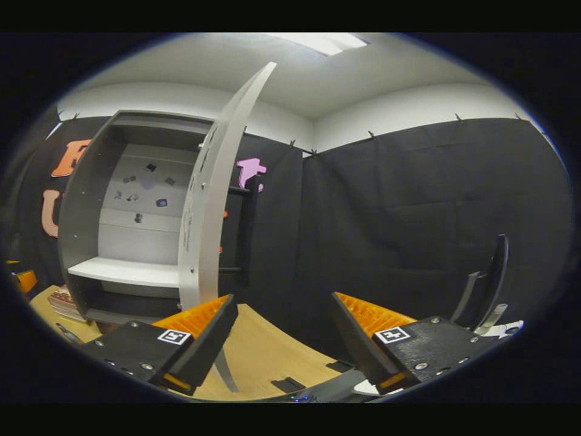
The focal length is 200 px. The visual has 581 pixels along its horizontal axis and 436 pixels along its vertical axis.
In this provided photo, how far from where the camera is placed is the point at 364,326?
8.9 centimetres

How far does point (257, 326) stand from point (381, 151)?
1.170 m

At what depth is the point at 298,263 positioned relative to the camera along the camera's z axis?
129.8 centimetres

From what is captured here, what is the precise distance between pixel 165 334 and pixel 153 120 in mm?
697

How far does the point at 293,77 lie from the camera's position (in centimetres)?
158.0

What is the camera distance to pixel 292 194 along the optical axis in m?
1.395

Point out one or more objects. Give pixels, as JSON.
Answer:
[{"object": "door", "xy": [209, 206]}]

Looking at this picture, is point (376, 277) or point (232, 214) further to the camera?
point (232, 214)

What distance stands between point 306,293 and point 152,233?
98.4 centimetres

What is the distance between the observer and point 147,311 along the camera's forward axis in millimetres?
523

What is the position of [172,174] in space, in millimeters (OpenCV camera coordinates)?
(-521, -222, 719)

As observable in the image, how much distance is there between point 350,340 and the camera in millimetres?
93

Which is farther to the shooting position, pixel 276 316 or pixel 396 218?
pixel 276 316

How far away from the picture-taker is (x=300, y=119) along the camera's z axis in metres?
2.379

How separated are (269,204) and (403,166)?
0.873m

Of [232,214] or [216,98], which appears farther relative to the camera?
[216,98]

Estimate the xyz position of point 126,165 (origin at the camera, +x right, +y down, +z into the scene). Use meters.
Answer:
(-0.712, -0.272, 0.585)

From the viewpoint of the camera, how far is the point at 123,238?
1.893ft
